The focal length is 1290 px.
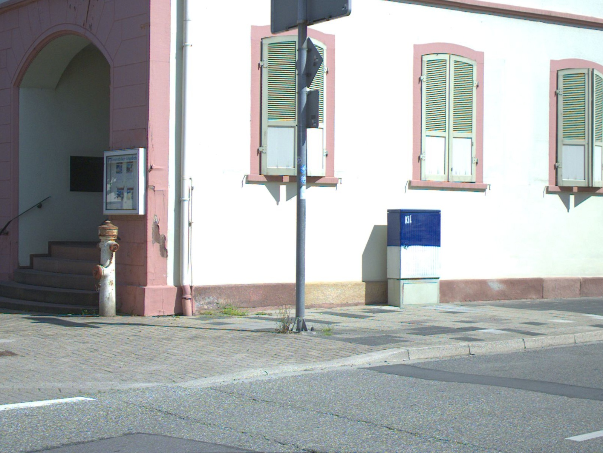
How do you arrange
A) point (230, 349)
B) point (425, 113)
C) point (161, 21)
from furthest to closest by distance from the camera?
point (425, 113) > point (161, 21) > point (230, 349)

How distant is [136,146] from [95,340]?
11.9 feet

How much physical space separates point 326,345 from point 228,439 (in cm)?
519

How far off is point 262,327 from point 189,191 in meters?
2.28

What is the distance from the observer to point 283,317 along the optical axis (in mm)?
17136

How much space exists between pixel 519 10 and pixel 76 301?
26.6 feet

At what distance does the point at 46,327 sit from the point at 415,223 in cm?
558

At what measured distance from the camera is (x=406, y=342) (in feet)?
47.4

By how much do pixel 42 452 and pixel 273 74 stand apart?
9862mm

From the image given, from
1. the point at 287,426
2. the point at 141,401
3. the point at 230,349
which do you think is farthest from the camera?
the point at 230,349

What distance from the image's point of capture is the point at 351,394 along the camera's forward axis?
11272 mm

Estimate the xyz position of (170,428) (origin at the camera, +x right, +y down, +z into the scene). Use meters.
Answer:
(-0.94, 1.44, 9.25)

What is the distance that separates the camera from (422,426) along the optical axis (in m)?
9.49

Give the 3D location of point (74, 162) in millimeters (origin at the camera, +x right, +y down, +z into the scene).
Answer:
(-3599, -1015, 20451)

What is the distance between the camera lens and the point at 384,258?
732 inches

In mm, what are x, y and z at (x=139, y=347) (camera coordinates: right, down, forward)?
(-1714, 1270, 13615)

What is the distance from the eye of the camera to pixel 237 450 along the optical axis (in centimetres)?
843

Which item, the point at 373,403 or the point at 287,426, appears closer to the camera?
the point at 287,426

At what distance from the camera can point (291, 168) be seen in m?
17.5

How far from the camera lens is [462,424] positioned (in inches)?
378

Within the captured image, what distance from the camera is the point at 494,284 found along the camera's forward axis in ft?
64.9

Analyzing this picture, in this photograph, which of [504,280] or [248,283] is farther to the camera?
[504,280]

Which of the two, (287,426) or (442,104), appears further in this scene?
(442,104)
